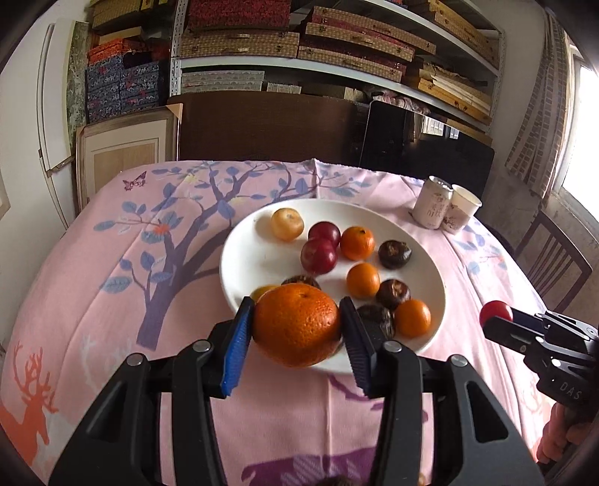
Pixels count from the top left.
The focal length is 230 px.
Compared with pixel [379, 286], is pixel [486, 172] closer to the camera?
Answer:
No.
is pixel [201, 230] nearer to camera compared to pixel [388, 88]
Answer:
Yes.
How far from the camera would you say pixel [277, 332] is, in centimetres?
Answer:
9.9
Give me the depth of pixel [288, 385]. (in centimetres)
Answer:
16.6
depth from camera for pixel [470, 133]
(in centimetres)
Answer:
97.2
